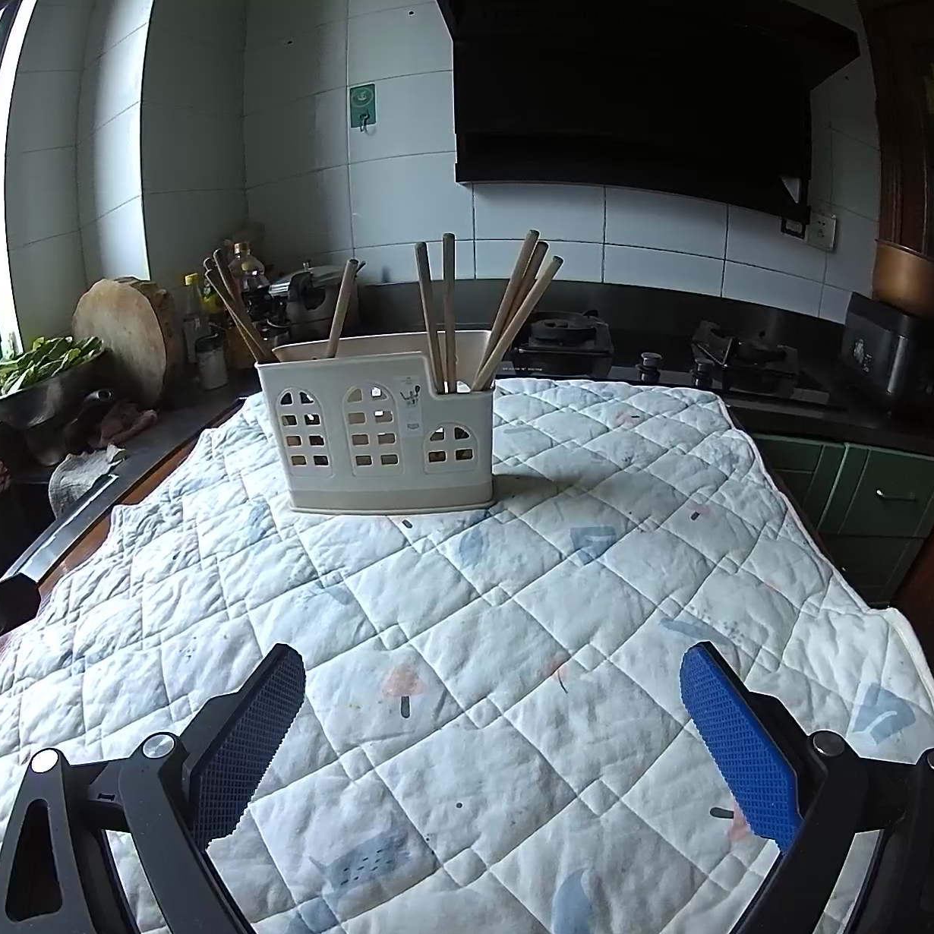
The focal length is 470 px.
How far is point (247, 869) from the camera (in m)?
0.158
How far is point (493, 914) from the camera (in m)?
0.150
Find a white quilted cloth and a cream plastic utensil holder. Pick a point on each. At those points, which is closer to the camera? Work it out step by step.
White quilted cloth: at (526, 831), depth ≈ 18.6 cm
Cream plastic utensil holder: at (366, 433), depth ≈ 36.3 cm
Comparison: 18.6 < 36.3
Closer: white quilted cloth
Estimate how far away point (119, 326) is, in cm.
63.5
